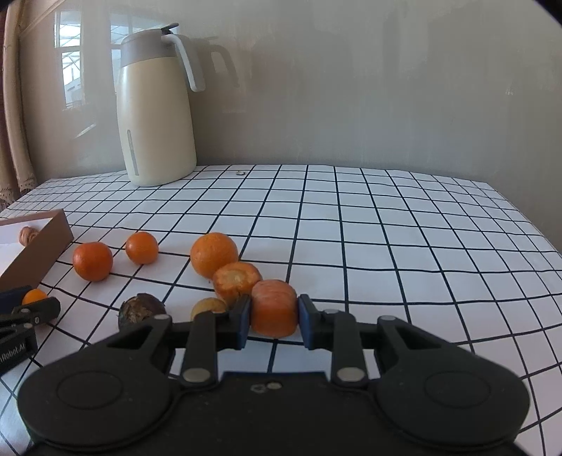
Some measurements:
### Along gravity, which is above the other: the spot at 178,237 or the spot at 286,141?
spot at 286,141

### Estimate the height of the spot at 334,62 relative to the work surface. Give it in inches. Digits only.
7.4

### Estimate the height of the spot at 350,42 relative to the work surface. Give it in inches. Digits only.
9.0

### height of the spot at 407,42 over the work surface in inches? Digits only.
9.6

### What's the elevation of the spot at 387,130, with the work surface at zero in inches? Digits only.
2.8

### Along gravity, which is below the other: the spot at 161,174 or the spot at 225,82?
spot at 161,174

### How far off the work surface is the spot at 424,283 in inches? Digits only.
0.0

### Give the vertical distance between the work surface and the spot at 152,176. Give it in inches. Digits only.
0.8

